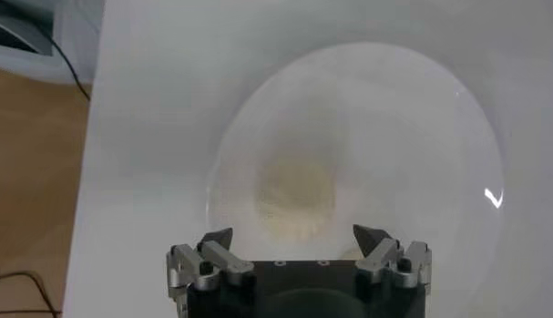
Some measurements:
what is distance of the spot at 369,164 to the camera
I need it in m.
0.308

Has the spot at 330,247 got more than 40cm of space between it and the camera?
Nope.

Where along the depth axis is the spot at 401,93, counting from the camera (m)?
0.303

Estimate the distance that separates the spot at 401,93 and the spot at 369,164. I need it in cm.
7.9

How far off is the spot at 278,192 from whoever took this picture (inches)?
11.4

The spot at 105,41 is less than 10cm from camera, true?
Nope.

